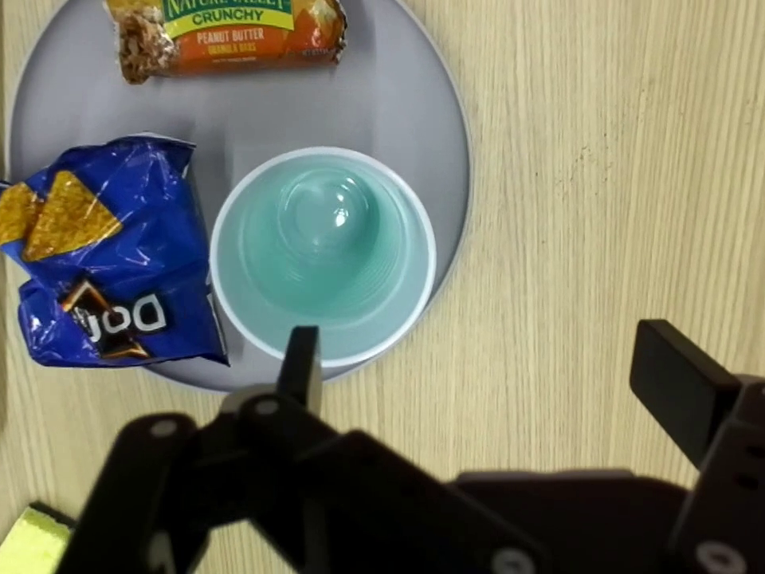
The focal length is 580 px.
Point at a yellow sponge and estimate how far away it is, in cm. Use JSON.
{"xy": [31, 551], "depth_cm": 38.9}
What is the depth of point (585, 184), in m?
0.36
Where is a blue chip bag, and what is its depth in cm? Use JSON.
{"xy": [95, 224], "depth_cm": 30.4}
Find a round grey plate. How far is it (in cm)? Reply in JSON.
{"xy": [374, 106], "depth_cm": 33.8}
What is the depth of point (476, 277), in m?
0.37
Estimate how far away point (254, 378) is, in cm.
37.3
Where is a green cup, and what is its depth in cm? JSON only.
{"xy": [321, 241], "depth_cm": 35.5}
